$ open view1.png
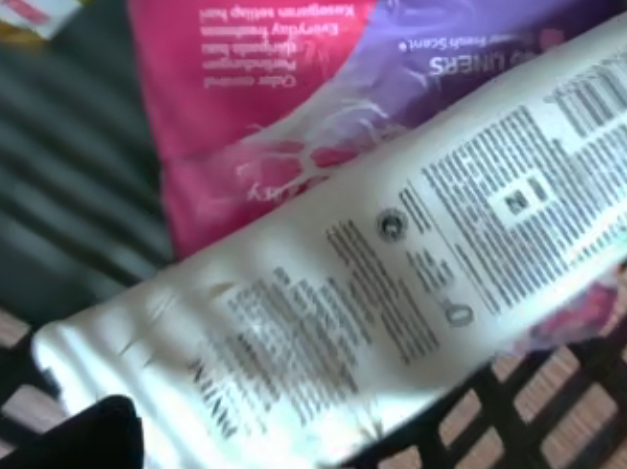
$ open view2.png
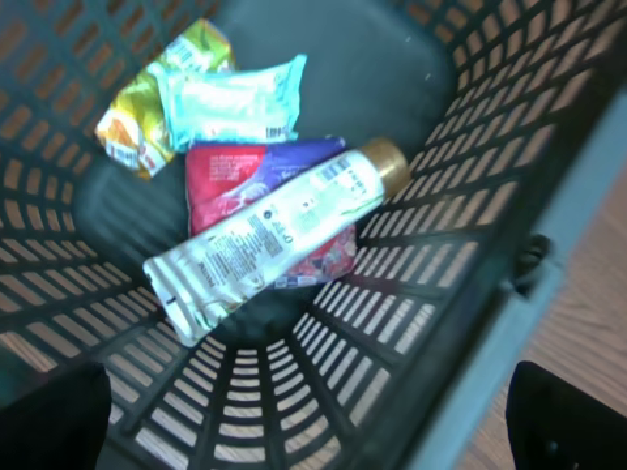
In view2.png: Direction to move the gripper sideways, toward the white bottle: left.
